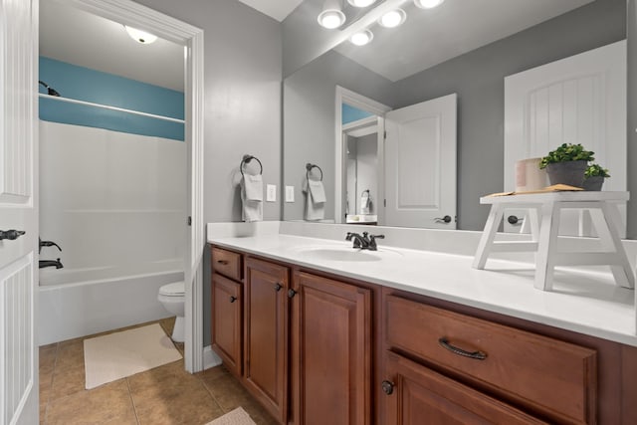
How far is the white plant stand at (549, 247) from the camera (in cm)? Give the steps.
Endpoints: (473, 259), (627, 255)
Physical size ≈ 36.0 cm
Size in the image = sqrt((627 - 473)^2 + (259 - 255)^2) = 154 px
Focal length ≈ 280 px
Distance = focal length * physical size / size in the image = 280 * 36.0 / 154 = 65.5 cm
